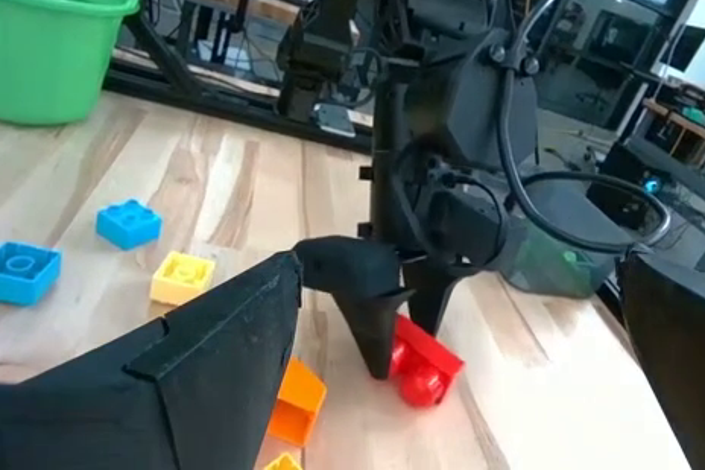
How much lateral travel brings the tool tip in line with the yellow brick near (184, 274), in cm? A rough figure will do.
18 cm left
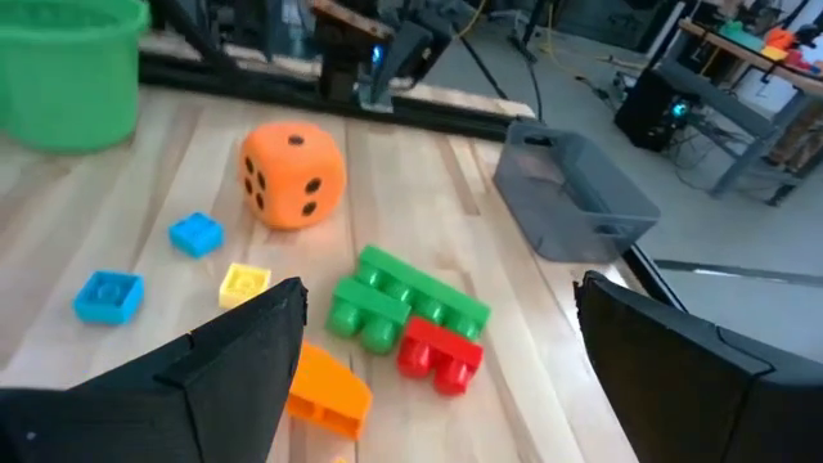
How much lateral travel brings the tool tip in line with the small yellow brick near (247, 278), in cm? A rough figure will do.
14 cm left
